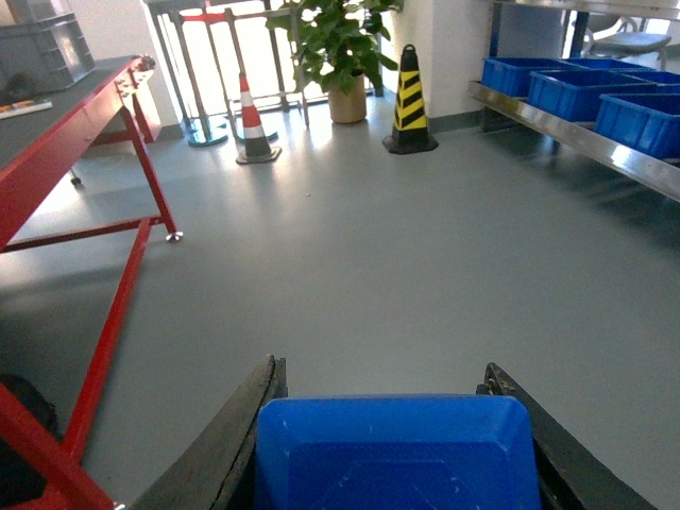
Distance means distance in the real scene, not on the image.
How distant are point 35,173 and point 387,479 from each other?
1268 mm

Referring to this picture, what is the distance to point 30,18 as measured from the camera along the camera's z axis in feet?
4.84

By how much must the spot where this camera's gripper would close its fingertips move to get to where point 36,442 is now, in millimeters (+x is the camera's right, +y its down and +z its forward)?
(-637, 333, 763)

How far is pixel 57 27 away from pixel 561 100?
7.302 ft

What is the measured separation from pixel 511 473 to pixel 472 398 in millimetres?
12

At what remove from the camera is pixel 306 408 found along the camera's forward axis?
0.07 meters

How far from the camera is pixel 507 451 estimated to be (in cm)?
6.1

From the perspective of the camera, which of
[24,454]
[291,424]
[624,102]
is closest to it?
[291,424]

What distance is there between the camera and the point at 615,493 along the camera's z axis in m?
0.06

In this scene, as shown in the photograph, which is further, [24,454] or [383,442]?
[24,454]

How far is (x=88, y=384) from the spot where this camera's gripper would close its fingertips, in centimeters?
148.4

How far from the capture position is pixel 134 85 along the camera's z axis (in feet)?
6.40

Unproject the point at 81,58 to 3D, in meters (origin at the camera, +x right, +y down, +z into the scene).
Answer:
(-1.122, -0.876, 1.792)

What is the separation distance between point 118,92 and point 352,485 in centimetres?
207.8

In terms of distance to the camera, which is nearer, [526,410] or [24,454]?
[526,410]

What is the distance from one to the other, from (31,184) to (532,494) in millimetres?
1252

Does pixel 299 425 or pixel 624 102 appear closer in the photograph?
pixel 299 425

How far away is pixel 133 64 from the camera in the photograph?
6.678 feet

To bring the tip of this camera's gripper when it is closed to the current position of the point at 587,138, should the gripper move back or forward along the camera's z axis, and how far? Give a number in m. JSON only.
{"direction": "forward", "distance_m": 1.860}

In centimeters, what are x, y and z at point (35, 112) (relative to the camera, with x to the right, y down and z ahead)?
(-99.5, -49.3, 135.8)

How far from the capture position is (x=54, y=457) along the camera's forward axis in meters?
0.90

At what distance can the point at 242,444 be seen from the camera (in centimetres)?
6.3

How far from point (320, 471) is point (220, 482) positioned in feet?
0.05

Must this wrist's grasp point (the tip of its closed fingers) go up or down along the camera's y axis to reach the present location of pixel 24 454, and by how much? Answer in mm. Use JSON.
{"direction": "down", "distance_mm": 353}

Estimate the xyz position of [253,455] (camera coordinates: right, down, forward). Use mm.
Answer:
(-14, 27, 62)

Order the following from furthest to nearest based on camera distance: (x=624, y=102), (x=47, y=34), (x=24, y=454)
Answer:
(x=624, y=102), (x=47, y=34), (x=24, y=454)

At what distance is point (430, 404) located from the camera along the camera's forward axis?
0.07 meters
